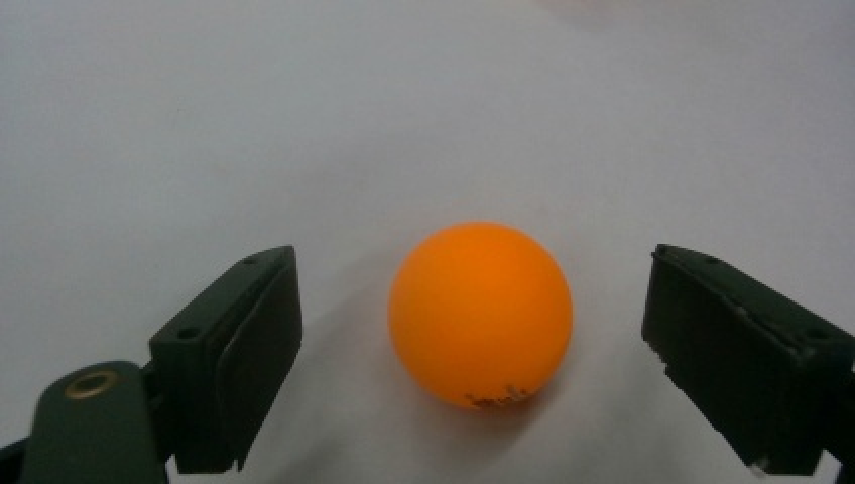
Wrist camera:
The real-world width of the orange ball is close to 37 millimeters.
